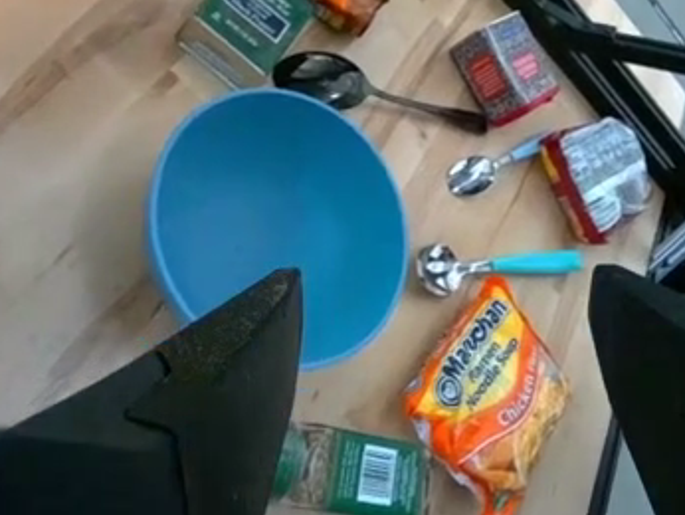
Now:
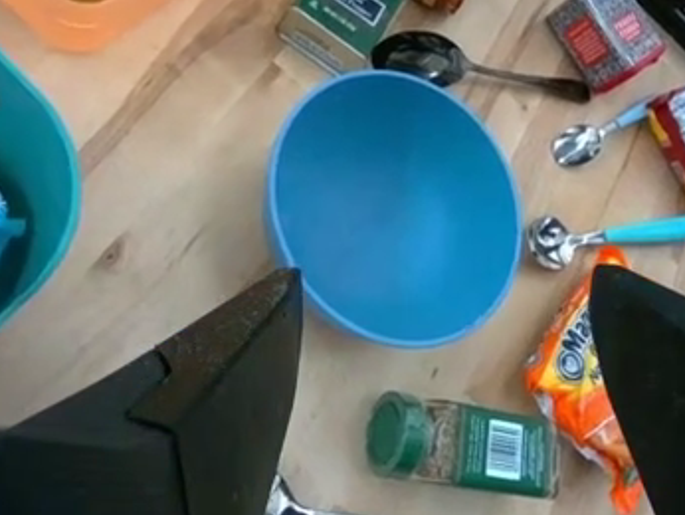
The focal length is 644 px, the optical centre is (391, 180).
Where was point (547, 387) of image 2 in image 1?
[425, 412]
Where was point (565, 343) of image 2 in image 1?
[445, 369]
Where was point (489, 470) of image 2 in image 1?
[361, 495]
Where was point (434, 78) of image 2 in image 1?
[334, 100]
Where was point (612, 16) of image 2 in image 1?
[512, 54]
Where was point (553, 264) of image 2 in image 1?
[439, 290]
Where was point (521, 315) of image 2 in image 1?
[406, 340]
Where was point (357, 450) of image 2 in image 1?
hidden
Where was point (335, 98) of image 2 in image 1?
[230, 112]
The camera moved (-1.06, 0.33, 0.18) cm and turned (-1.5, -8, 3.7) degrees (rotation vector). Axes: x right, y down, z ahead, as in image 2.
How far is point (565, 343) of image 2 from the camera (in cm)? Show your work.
Match in image 1: (445, 369)
Lens distortion: small
Corrected for the turn = (445, 369) rotated by (1.5, 8, -3.7) degrees = (548, 348)
Disparity in x = 548 - 565 = -17 px
Pixels from centre = 548 - 391 = 157 px
Depth = (focal length * move right - pixels from centre * move ahead) / disparity = (644 * (-1.06) - 157 * 0.18) / (-17) = (-682.64 - 28.26) / (-17) = -710.9 / (-17) = 41.8 cm
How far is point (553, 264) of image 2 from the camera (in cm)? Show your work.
Match in image 1: (439, 290)
Lens distortion: small
Corrected for the turn = (439, 290) rotated by (1.5, 8, -3.7) degrees = (537, 269)
Disparity in x = 537 - 553 = -16 px
Pixels from centre = 537 - 391 = 146 px
Depth = (focal length * move right - pixels from centre * move ahead) / disparity = (644 * (-1.06) - 146 * 0.18) / (-16) = (-682.64 - 26.28) / (-16) = -708.92 / (-16) = 44.3 cm
